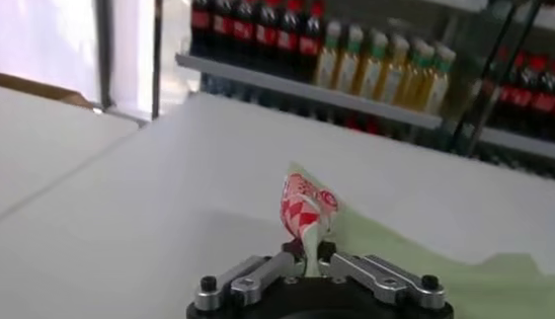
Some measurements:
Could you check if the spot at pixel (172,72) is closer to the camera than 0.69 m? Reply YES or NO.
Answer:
NO.
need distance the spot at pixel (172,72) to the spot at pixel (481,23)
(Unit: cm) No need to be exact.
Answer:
Roughly 131 cm.
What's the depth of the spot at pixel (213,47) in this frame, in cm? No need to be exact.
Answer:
Roughly 111 cm.
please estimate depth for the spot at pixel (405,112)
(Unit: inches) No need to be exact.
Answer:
Roughly 42 in.
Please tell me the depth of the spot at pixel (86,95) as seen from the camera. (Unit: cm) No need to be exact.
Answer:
Roughly 192 cm.
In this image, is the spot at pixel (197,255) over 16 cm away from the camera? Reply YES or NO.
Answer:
YES.
